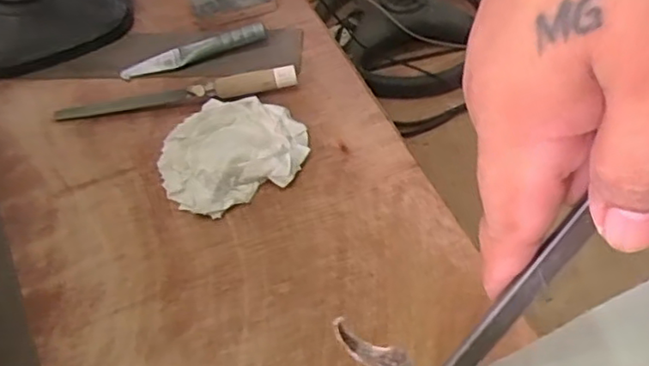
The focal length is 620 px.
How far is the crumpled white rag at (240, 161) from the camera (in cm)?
74.7
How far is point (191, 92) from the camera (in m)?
0.787
